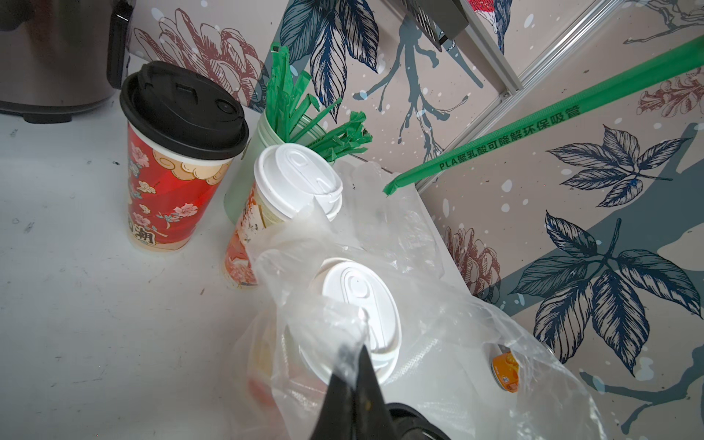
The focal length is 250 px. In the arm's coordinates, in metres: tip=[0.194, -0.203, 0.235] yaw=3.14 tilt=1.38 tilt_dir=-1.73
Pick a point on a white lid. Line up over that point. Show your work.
White lid: at (362, 302)
Where the gripper would land: below the image
Error right in the image ≈ 0.043 m
Error up in the image ≈ 0.056 m
Image right, in the arm's axes = (cos(yaw), sin(yaw)) = (cos(3.14), sin(3.14)) = (-1.000, 0.002)
Image up, in the arm's axes = (-sin(yaw), cos(yaw)) = (-0.002, -1.000)
Move = error right * image right + error up * image up = 0.043 * (-1.000, 0.002) + 0.056 * (-0.002, -1.000) = (-0.043, -0.056) m
Target = tip + move = (0.194, -0.203) + (-0.043, -0.056) = (0.151, -0.259) m
Distance to move = sqrt((-0.043)^2 + (-0.056)^2) = 0.071 m
Lined up before moving (within 0.02 m)? 0.071 >= 0.02, so no
